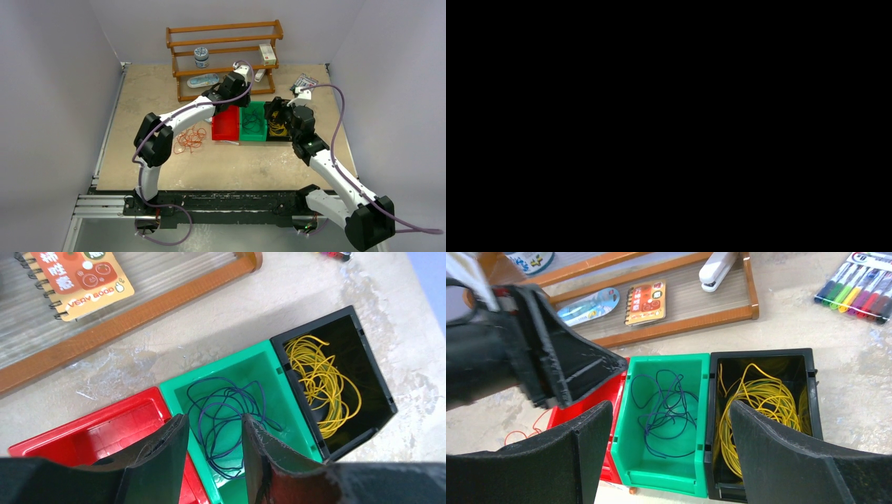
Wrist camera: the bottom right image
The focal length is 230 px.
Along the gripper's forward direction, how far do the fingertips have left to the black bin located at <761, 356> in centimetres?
11.8
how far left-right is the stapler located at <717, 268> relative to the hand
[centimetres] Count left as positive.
-7.8
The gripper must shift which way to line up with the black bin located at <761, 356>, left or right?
right
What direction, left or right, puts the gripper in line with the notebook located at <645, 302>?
left
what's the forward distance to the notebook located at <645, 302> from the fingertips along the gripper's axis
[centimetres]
32.6
